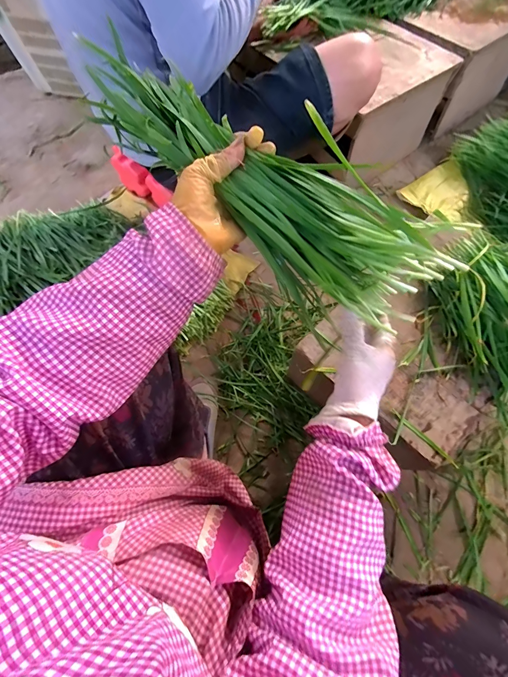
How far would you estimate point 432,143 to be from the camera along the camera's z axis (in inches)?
41.58

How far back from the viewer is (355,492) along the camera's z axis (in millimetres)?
283

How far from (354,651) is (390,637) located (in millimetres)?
43

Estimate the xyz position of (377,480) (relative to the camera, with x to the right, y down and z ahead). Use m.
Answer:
(0.110, 0.126, 0.279)

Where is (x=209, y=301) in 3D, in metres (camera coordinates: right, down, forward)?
(-0.100, -0.084, 0.707)

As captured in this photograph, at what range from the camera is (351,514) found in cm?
27.5

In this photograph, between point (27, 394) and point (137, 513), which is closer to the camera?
point (27, 394)

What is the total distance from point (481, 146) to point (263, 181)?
1.001 metres

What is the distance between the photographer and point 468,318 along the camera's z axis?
524 mm

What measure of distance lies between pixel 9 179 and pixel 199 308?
940 mm

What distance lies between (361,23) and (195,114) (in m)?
0.985

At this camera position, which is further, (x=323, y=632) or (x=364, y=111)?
(x=364, y=111)

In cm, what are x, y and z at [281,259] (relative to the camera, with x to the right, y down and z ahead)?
(3.1, -8.7, 34.8)

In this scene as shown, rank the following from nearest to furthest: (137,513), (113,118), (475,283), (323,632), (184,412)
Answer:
(323,632), (113,118), (137,513), (184,412), (475,283)

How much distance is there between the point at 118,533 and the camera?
31.4 centimetres

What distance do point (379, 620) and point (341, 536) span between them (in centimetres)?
8.4

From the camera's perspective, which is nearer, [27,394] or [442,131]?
[27,394]

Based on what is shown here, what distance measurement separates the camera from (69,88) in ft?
4.243

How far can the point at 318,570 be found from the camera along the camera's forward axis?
27.0cm

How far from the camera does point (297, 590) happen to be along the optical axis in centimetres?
27.0

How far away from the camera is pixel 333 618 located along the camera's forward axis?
251 mm

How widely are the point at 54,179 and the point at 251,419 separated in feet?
3.403

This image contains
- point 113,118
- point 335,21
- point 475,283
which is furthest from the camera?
point 335,21
